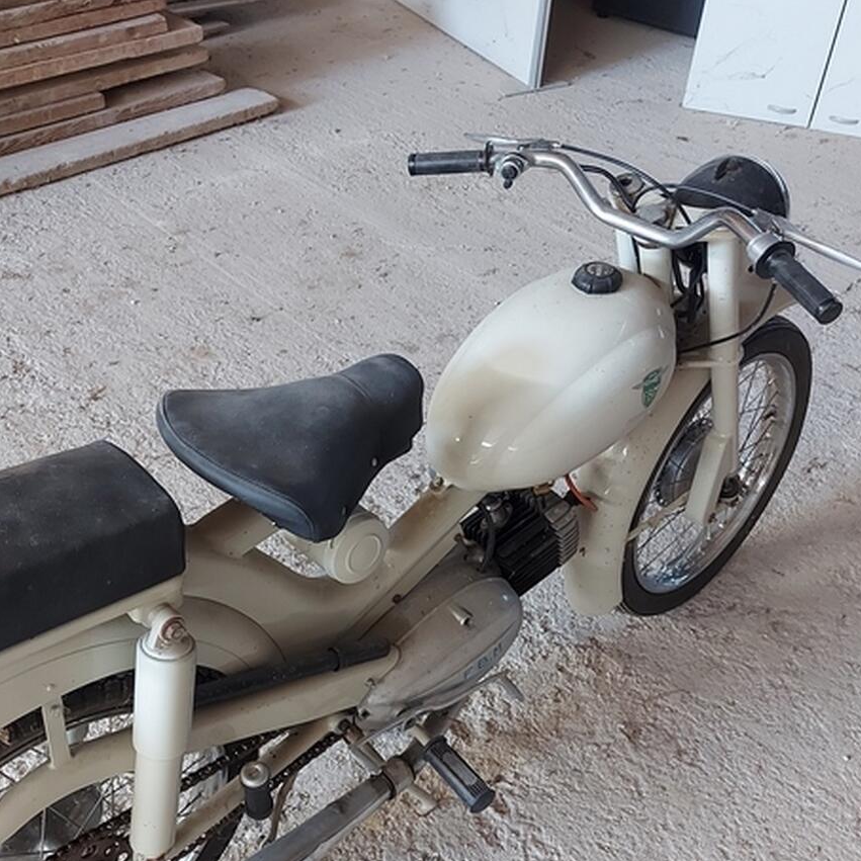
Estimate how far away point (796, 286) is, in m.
1.103
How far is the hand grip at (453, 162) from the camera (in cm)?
142.5
